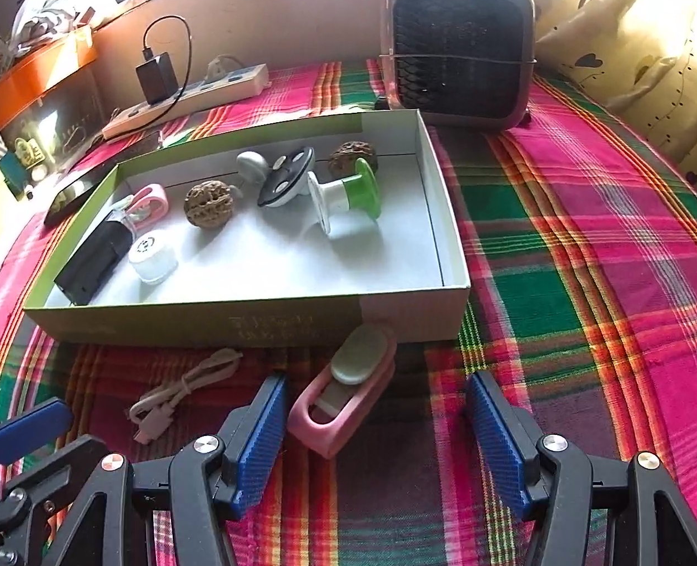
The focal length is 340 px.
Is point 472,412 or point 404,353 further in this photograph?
point 404,353

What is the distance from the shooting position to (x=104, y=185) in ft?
0.684

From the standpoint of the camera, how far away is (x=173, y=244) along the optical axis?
0.644 feet

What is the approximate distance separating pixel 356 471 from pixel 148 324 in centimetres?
10.4

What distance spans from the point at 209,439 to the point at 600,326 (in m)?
0.163

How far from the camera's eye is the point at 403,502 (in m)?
0.098

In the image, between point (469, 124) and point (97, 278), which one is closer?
point (97, 278)

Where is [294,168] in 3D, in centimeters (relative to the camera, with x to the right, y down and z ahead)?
(-3.2, -6.6, 19.0)

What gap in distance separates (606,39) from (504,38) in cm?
31.5

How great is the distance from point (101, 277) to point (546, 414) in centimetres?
25.0

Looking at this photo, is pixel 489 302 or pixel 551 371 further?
pixel 489 302

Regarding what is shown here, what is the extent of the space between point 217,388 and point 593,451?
6.14 inches

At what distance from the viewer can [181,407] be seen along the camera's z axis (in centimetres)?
13.0

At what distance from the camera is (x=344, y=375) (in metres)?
0.109

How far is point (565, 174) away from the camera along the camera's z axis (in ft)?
0.663

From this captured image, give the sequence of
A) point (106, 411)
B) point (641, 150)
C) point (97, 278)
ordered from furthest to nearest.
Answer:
point (641, 150), point (97, 278), point (106, 411)

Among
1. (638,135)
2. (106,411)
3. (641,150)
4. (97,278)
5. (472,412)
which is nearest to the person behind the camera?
(472,412)

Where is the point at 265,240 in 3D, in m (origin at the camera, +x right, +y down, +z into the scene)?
(-0.046, -0.024, 0.186)

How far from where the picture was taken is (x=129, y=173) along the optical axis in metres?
0.229

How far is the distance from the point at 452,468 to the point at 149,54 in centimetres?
54.5

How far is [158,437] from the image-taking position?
4.73 inches

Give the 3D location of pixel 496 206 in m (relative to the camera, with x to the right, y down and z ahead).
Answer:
(0.087, -0.046, 0.186)

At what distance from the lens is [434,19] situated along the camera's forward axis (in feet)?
0.597
